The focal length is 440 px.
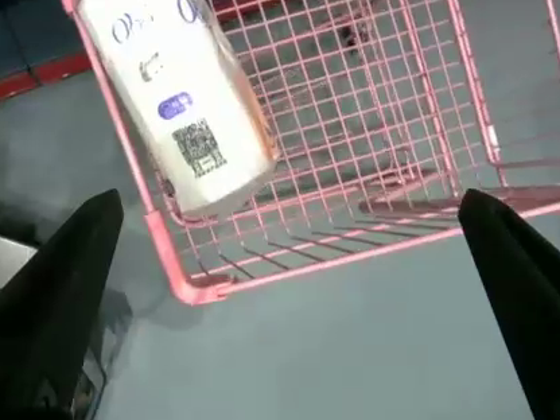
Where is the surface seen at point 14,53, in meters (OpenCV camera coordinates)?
(-0.539, -0.318, 0.866)

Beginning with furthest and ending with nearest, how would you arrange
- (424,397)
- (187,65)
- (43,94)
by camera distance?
(424,397), (43,94), (187,65)

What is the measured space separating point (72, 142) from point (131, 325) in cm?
46.2

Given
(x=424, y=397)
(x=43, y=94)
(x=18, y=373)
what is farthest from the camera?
(x=424, y=397)

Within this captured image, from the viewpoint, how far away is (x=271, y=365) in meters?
1.125

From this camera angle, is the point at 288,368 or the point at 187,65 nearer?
the point at 187,65

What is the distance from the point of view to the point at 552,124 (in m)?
1.330

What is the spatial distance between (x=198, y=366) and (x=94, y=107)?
2.237ft

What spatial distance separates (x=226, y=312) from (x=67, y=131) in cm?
58.1

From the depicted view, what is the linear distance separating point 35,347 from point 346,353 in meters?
1.156

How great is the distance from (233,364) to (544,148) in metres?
1.058

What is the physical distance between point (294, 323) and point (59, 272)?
107.5cm

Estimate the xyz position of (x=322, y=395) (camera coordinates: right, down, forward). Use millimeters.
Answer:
(109, 486, 1151)

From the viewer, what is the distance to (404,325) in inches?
46.43

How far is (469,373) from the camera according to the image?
1221 mm

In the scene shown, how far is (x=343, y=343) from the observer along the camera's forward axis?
1.153 meters

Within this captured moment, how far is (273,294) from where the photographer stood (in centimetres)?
111.0

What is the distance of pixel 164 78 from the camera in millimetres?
292

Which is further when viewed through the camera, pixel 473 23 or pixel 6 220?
pixel 473 23

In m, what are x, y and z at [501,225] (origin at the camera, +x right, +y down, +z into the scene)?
(0.056, 0.004, 0.114)

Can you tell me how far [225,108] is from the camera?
30.5cm

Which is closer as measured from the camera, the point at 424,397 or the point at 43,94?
the point at 43,94

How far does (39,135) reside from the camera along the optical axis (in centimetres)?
100.3
